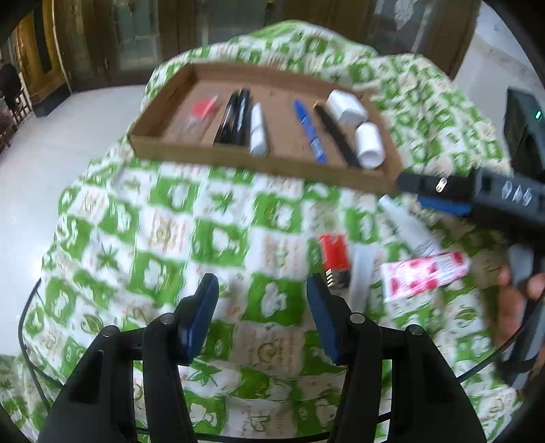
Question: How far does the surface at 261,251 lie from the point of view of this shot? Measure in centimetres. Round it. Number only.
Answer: 17

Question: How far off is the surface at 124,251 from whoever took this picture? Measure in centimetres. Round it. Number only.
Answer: 14

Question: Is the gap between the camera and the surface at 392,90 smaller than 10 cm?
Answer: No

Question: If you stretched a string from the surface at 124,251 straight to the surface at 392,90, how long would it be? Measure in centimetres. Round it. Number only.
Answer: 43

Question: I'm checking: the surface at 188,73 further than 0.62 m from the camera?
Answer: No

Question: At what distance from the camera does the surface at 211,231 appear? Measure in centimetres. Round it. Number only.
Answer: 16

